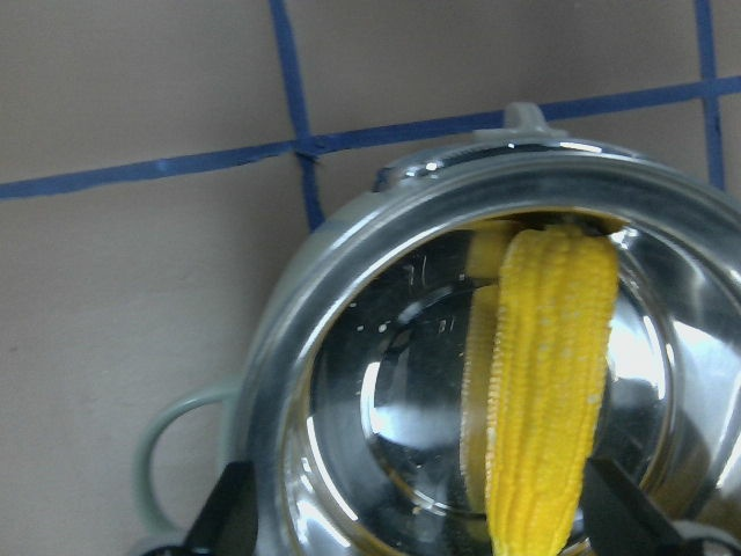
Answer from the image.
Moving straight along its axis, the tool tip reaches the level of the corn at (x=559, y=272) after 6.0cm.
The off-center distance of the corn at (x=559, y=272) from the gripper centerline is 6.1cm to the right.
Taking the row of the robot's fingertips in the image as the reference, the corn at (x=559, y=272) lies above it.
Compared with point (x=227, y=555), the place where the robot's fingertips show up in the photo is higher.
